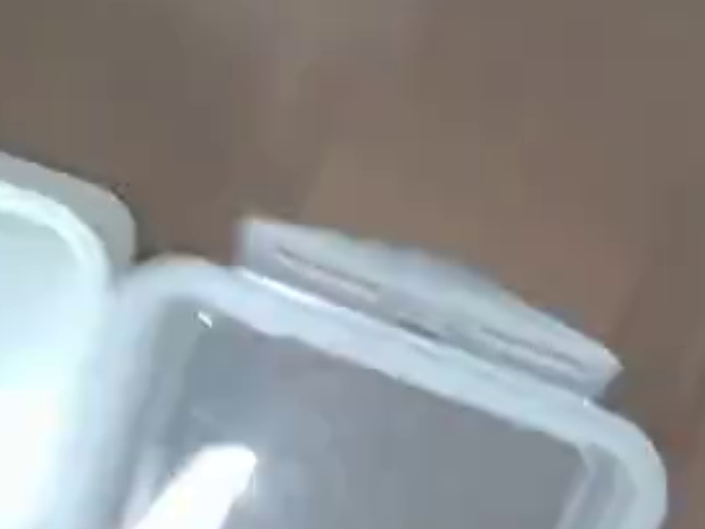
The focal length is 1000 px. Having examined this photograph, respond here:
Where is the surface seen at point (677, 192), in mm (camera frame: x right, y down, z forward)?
(121, -27, 367)

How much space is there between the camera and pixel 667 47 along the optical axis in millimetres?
359

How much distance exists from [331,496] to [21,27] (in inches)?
7.78

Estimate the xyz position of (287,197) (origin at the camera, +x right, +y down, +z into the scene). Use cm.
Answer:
(-2.2, -2.3, 36.5)

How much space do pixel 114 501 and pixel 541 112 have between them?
21.5 centimetres

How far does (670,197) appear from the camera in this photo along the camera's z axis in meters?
0.37

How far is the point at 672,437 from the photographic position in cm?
38.2

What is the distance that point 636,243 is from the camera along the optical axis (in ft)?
1.21

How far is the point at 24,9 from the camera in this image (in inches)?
13.92

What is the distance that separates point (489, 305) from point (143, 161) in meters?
0.13

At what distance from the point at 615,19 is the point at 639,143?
0.04 m

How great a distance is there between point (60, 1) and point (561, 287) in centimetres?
19.9

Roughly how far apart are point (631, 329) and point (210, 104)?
0.571 ft

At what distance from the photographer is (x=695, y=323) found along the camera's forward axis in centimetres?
37.5

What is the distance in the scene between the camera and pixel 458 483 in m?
0.38

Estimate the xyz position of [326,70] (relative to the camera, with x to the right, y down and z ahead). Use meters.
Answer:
(-0.008, -0.066, 0.358)

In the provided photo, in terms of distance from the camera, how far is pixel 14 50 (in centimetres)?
35.5

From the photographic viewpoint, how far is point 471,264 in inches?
14.55
